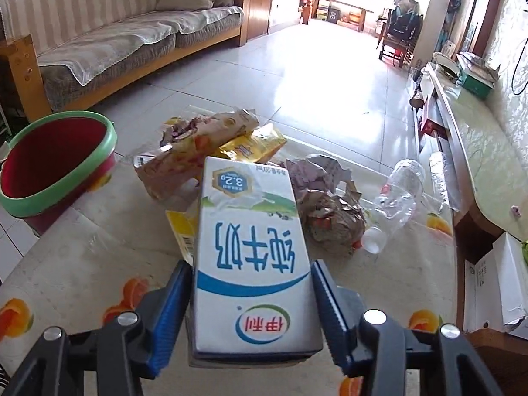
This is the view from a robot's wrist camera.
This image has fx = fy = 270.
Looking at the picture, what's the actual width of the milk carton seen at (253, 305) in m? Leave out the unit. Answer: 0.048
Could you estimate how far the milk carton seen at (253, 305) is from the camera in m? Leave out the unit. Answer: 0.095
